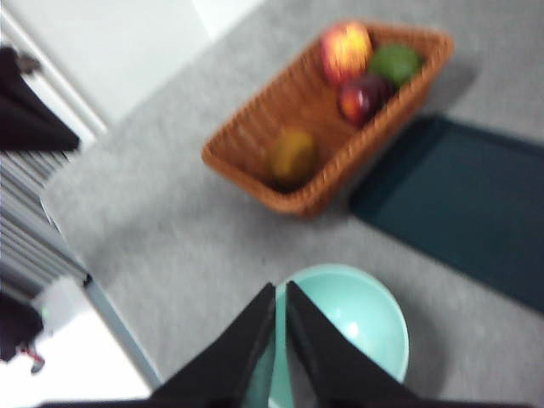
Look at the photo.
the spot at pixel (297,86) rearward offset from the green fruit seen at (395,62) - 8.7 centimetres
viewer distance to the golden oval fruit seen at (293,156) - 44.2 centimetres
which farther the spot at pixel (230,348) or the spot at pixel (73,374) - The spot at pixel (73,374)
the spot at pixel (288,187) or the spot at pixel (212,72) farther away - The spot at pixel (212,72)
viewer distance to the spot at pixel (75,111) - 131.2 centimetres
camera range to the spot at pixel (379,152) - 46.1 centimetres
